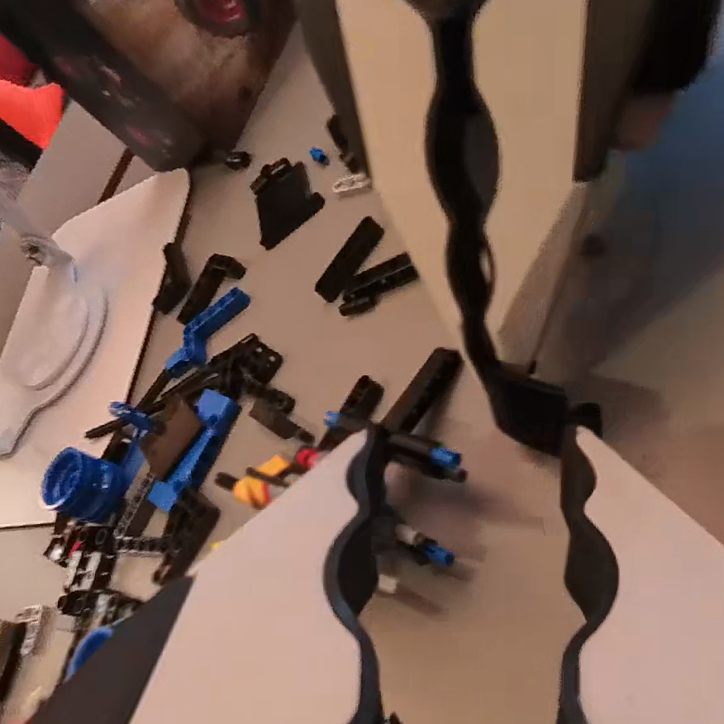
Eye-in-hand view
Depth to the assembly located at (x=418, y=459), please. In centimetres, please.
Approximately 19.4 centimetres.
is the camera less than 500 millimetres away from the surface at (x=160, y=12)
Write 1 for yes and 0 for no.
1
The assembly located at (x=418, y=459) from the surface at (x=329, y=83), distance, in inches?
The distance is about 3.9 inches.
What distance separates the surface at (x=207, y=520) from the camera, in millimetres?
I'd estimate 282 millimetres.
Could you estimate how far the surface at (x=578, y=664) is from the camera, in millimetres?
I'd say 69 millimetres.
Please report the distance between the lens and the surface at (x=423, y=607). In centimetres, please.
19.8 centimetres, roughly.
